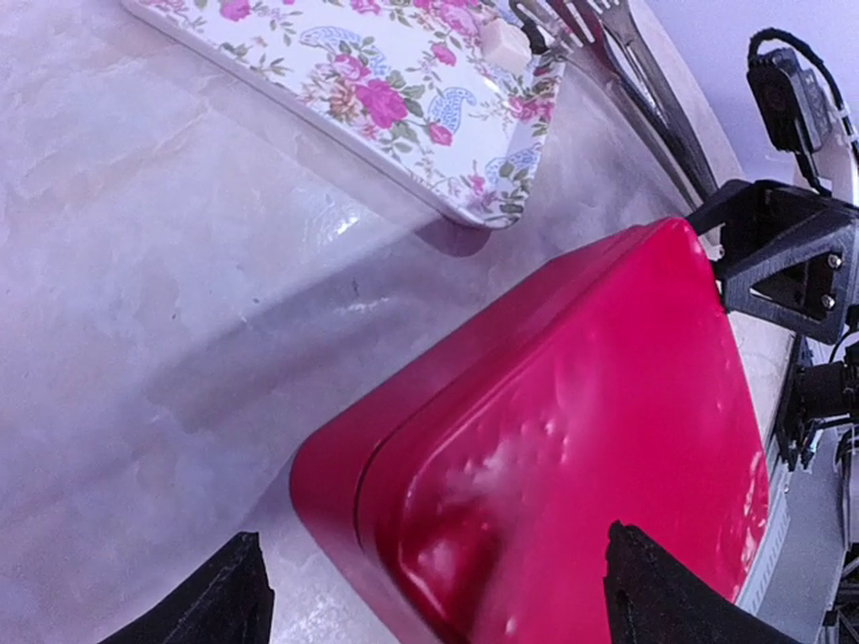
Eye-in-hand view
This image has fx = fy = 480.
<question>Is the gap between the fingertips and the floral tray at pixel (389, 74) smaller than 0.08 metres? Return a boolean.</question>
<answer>False</answer>
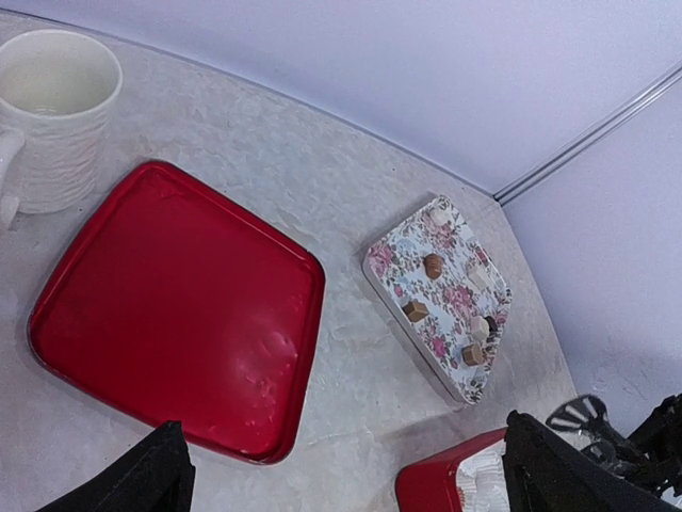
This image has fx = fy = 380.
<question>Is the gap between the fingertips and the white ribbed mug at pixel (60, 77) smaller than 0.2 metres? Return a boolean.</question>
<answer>False</answer>
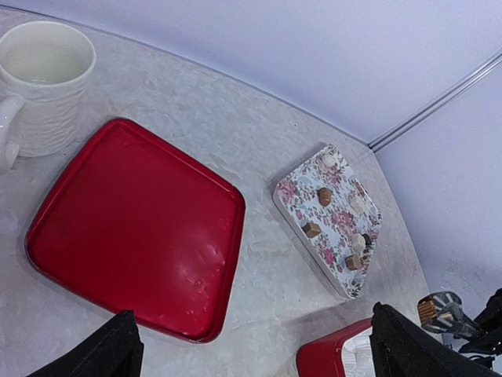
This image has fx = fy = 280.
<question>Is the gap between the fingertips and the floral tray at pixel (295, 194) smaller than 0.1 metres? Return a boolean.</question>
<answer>False</answer>
